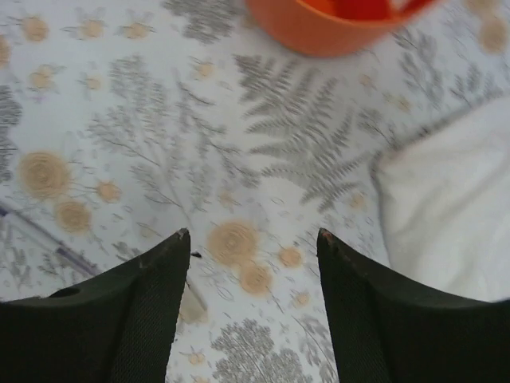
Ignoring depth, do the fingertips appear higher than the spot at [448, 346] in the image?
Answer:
Yes
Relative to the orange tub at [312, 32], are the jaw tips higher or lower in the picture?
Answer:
Lower
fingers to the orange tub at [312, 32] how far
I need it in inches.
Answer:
Approximately 5.4 inches
